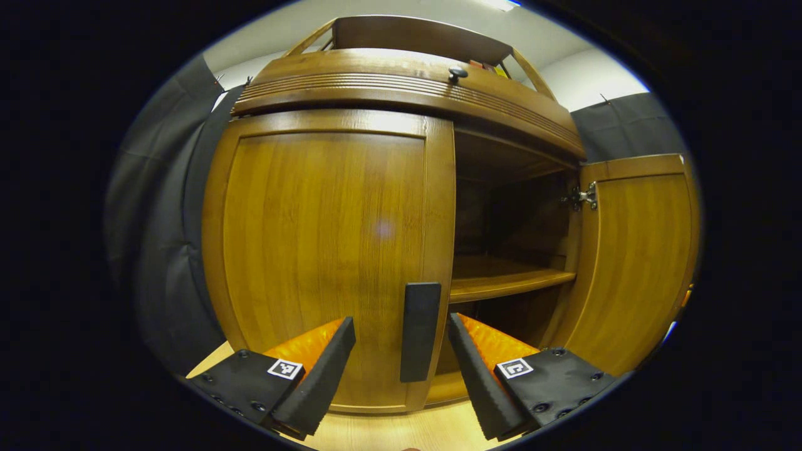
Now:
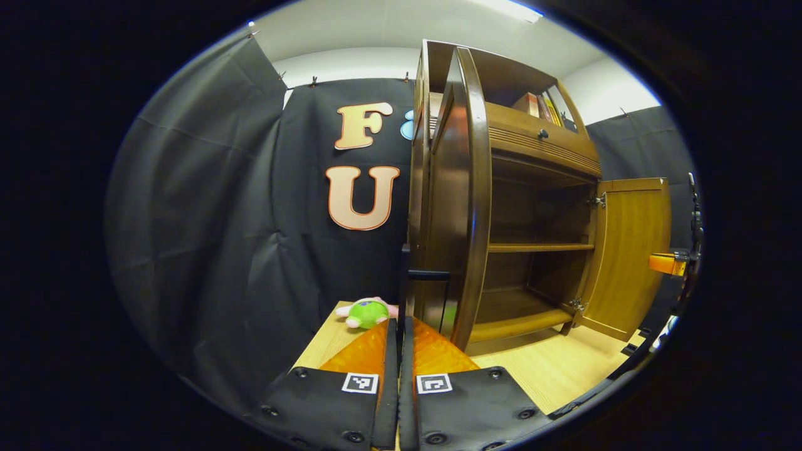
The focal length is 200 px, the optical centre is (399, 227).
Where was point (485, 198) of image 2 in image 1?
moved
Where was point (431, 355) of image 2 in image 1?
on the gripper
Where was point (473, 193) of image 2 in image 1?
moved
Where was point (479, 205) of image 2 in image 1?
moved
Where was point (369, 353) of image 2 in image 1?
on the gripper
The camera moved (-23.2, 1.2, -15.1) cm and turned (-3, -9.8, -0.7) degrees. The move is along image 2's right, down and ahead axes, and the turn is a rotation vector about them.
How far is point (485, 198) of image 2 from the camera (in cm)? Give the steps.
Match in image 1: it moved, so can't triangulate
Depth ≈ 13.6 cm
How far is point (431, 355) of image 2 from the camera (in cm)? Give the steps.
Match in image 1: it moves with the camera, so can't triangulate
Depth ≈ 8.4 cm
